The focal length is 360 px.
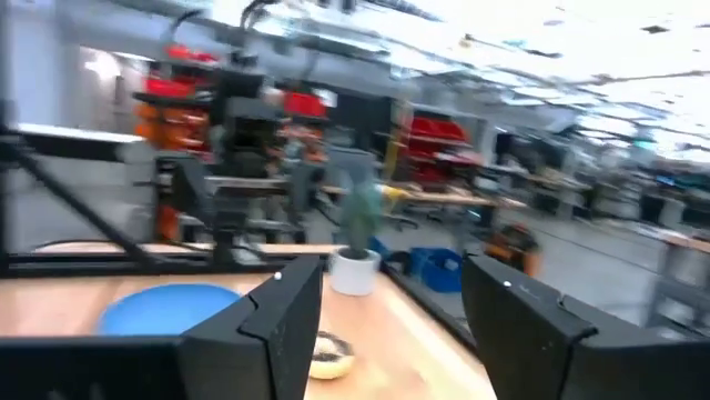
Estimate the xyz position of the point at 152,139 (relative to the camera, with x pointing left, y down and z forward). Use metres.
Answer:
(1.255, -0.385, 2.191)

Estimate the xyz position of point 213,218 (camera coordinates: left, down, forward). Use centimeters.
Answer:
(13.1, 1.5, 32.8)

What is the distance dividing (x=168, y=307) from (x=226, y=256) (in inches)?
7.53

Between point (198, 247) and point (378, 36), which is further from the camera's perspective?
point (378, 36)

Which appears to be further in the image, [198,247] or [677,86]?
[677,86]

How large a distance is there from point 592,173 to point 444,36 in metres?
2.60

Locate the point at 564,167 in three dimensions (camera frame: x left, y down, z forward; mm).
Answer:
(-2719, -458, 4681)

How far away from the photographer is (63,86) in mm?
3530

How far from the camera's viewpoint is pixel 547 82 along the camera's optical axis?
475.1cm

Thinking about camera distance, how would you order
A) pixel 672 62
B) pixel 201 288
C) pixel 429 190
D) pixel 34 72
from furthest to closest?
1. pixel 672 62
2. pixel 34 72
3. pixel 429 190
4. pixel 201 288

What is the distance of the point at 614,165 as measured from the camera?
4498mm

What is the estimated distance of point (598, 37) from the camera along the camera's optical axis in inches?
165.66

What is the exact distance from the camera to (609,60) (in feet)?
14.39

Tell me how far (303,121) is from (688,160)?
4574 mm

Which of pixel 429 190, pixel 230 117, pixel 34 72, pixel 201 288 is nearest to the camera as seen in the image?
pixel 230 117

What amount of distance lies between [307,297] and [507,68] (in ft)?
17.83

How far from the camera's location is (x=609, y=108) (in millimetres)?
4544

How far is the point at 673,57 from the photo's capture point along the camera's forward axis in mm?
4114

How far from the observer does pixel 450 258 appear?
296.2 cm

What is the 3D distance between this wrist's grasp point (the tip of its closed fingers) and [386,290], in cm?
67.5

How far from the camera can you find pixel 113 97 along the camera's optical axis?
3574mm

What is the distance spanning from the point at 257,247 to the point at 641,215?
4.93 metres

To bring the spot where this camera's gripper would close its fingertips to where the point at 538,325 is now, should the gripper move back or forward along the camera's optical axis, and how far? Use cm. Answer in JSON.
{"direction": "back", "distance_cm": 4.2}

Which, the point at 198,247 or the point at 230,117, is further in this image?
the point at 198,247

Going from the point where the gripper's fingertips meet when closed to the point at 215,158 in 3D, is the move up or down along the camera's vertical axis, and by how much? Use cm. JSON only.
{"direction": "up", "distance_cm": 6.9}

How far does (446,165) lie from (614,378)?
14.781 ft

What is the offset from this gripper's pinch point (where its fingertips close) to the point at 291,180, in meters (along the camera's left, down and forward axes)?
(0.084, -0.043, 0.294)
